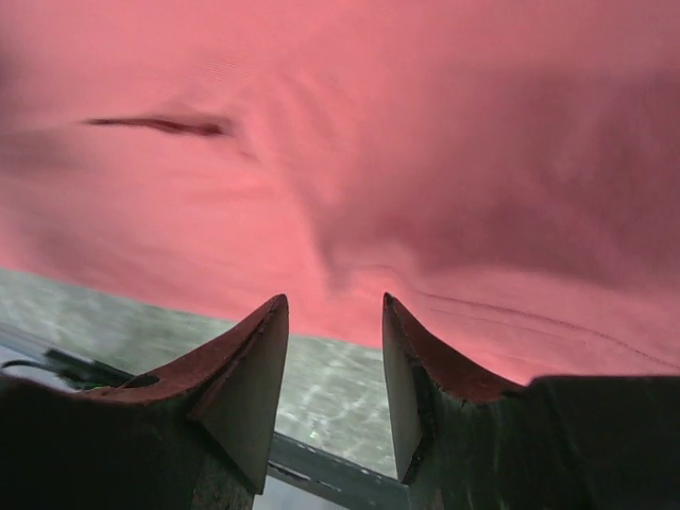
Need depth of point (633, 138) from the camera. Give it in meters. 0.118 m from the camera.
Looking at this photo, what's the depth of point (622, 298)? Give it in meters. Estimated at 0.154 m.
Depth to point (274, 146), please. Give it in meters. Roughly 0.159 m.
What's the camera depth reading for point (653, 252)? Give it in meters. 0.137 m, roughly.
